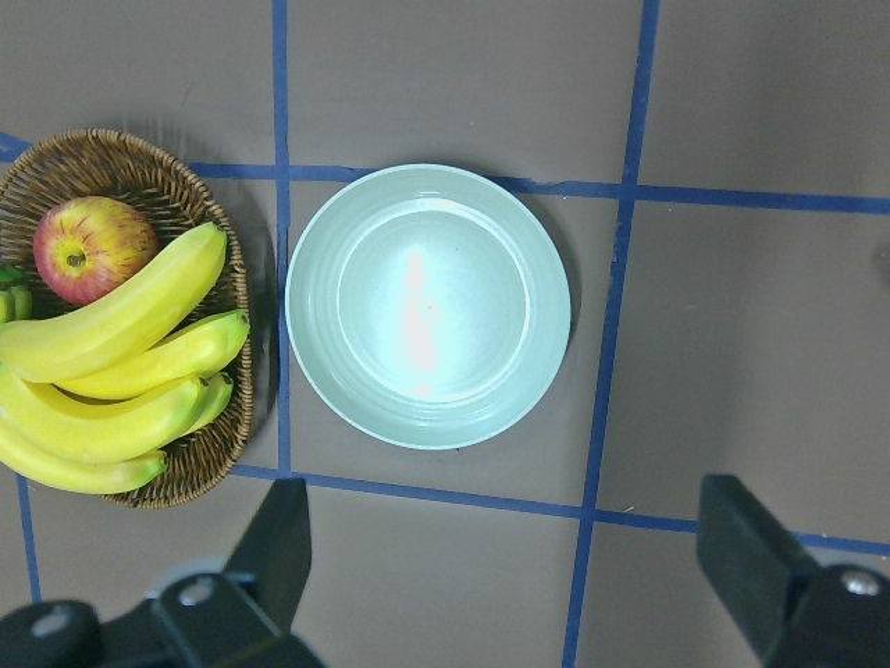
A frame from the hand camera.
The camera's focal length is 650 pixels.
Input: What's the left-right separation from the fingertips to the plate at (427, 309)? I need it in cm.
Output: left: 3.8
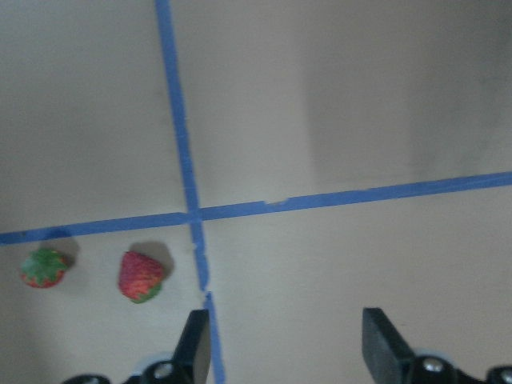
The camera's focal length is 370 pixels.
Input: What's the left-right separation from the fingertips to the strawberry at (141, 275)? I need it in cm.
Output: left: 10.2
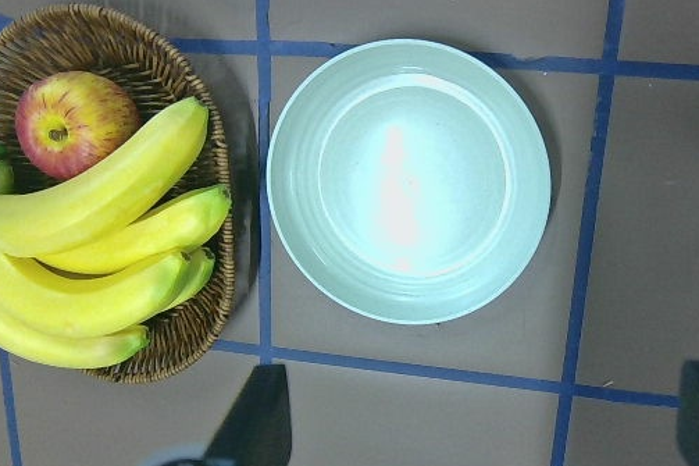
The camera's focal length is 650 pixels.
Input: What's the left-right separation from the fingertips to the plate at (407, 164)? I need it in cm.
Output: left: 3.8
